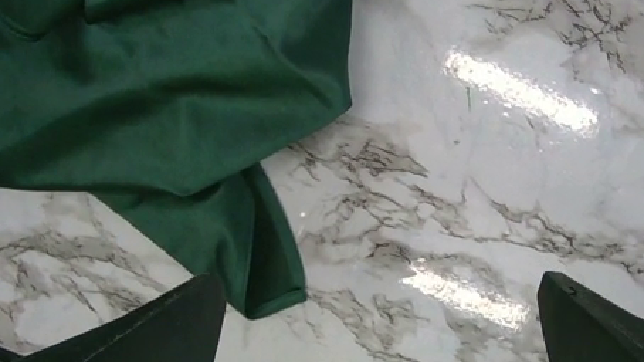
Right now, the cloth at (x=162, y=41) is 19.3 cm from the gripper tips.
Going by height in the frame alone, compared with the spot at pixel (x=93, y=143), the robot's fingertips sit lower.
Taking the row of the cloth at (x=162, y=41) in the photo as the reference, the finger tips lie below it.
